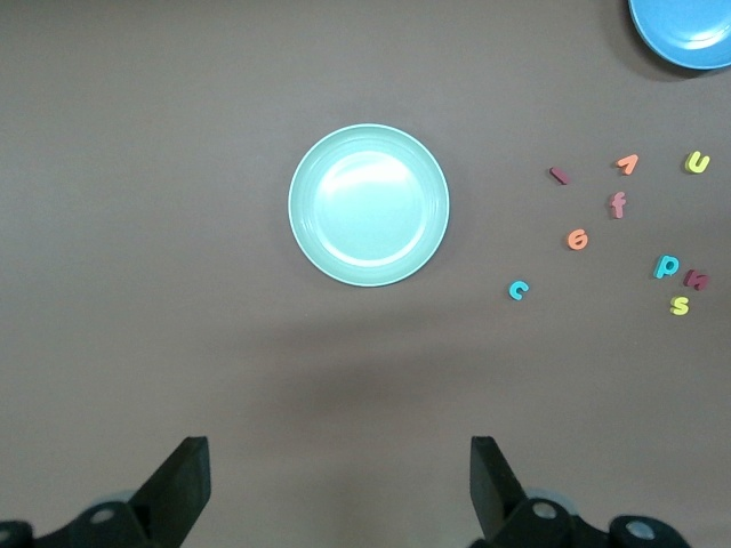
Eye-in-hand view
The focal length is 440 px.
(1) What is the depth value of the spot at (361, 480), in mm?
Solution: About 622mm.
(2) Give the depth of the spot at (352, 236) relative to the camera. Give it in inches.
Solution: About 22.3in.
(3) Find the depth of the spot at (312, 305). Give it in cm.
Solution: About 58.5cm.
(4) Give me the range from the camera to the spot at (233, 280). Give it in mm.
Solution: About 579mm.
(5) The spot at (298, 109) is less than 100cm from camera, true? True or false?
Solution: True.
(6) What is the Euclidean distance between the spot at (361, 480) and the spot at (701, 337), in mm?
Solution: About 508mm.
